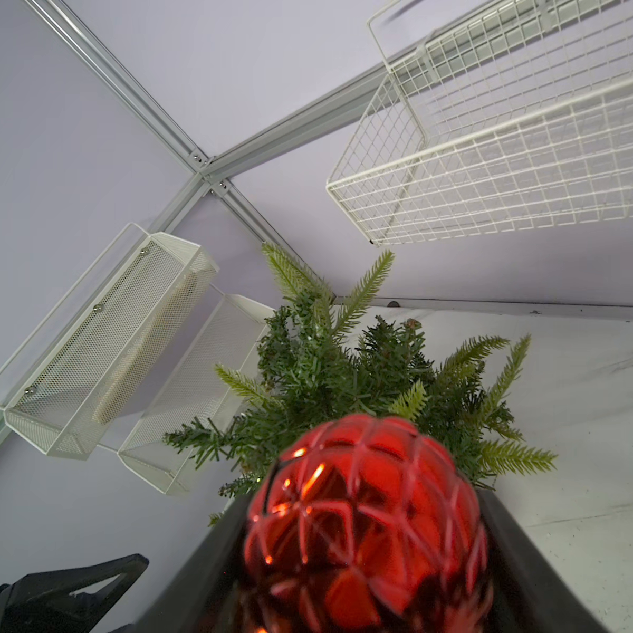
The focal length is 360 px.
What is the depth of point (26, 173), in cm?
53.3
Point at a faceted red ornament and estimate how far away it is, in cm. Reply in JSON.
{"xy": [365, 542], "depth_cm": 6.5}
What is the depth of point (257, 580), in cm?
6.4
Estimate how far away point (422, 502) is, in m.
0.068
